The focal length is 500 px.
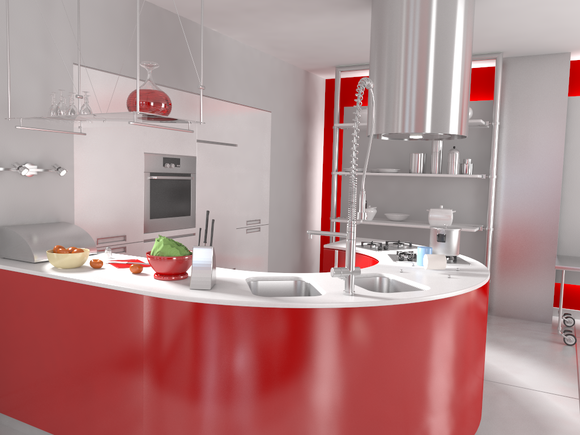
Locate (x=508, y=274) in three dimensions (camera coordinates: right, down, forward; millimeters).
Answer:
(2205, 581, 5073)

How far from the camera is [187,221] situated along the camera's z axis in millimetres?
4148

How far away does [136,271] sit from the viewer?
242 centimetres

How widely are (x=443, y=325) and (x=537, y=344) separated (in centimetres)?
260

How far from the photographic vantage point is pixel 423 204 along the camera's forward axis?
5.51 metres

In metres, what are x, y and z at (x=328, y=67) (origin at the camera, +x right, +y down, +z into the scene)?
(0.43, -1.68, 5.61)

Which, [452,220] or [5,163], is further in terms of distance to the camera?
[452,220]

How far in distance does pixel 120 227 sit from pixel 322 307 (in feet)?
6.76

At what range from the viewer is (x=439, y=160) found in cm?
496

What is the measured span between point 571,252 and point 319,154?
9.76ft

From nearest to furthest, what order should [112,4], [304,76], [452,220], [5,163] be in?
[5,163], [112,4], [452,220], [304,76]

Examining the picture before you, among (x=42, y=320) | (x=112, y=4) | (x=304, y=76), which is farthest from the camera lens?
(x=304, y=76)

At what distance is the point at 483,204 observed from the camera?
17.1 ft

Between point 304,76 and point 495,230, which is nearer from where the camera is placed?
point 495,230

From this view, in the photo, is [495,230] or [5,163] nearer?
[5,163]

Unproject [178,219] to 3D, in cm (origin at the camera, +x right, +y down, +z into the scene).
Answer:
(-90, 2, 405)

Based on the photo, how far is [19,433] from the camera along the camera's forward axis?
2619mm

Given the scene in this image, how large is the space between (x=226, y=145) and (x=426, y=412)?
307cm

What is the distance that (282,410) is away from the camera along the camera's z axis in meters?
1.99

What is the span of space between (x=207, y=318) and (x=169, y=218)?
2100 mm

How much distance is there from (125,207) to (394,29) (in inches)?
84.6

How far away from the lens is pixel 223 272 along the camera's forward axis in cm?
252

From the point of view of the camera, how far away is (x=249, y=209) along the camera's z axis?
4.96 metres
